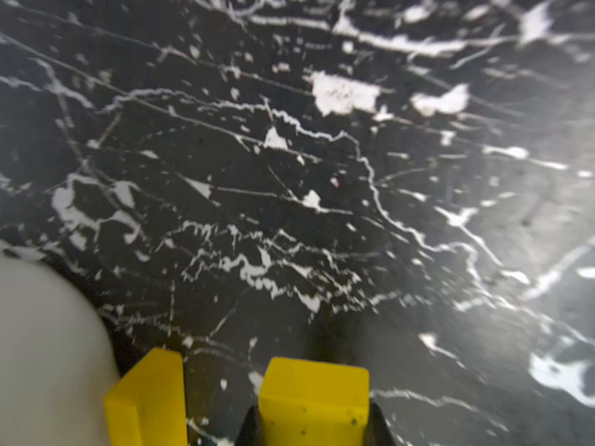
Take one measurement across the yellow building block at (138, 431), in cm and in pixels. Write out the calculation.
True size ≈ 3.2 cm
Edges: (109, 433), (186, 429)
Size in pixels = sqrt((186 - 109)^2 + (433 - 429)^2) = 77 px
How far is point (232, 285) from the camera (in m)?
0.12
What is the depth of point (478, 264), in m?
0.10
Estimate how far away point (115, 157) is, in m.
0.11
